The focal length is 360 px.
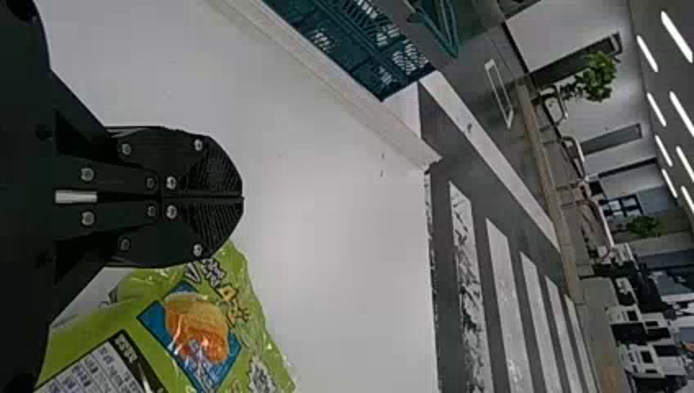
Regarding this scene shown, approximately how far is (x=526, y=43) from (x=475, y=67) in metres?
4.27

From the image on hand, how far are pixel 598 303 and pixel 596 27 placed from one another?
600.6 centimetres

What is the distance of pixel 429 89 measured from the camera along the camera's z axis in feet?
10.64

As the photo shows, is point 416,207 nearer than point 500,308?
Yes

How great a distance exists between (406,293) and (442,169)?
246.0cm

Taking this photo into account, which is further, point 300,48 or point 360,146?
point 360,146

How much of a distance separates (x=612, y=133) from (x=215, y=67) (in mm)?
12762

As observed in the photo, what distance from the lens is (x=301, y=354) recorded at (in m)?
0.35

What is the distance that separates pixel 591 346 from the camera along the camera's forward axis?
17.590 ft

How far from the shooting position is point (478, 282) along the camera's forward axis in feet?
9.02

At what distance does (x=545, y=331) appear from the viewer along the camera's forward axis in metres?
3.77

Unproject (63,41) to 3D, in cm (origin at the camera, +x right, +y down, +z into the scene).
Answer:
(-22.2, -11.7, 27.0)

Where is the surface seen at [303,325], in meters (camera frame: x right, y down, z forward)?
(-0.051, 0.135, 0.368)

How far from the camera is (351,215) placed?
486 millimetres

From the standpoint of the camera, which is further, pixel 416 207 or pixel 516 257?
pixel 516 257

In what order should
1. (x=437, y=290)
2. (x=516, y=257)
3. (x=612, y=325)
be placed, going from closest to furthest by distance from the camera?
(x=437, y=290) < (x=516, y=257) < (x=612, y=325)

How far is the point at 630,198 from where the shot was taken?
1216.1cm

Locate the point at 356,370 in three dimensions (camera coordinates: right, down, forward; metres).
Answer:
(0.004, 0.201, 0.404)

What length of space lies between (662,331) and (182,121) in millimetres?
9888

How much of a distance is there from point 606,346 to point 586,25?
21.533 ft

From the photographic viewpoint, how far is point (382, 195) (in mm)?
565

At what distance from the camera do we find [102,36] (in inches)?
11.62

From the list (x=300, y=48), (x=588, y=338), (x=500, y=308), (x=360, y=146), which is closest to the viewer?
(x=300, y=48)
